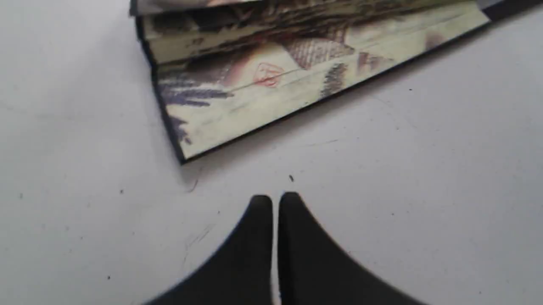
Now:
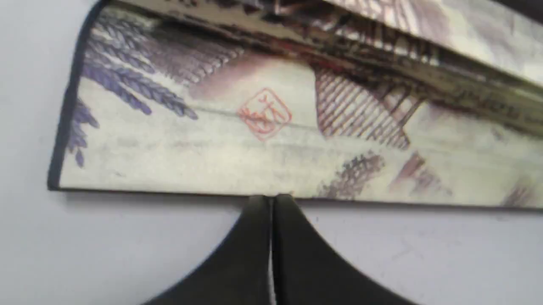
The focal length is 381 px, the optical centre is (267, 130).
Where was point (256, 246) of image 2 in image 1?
on the gripper
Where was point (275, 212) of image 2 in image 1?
on the gripper
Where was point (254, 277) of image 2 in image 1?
on the gripper
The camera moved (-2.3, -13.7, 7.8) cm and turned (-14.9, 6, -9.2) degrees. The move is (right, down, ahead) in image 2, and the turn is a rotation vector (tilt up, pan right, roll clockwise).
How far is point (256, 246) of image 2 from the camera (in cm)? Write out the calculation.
In image 1: it moves with the camera, so can't triangulate
Depth by eye ≈ 8.4 cm
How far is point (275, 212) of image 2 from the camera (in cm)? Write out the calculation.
In image 1: it moves with the camera, so can't triangulate
Depth by eye ≈ 10.4 cm
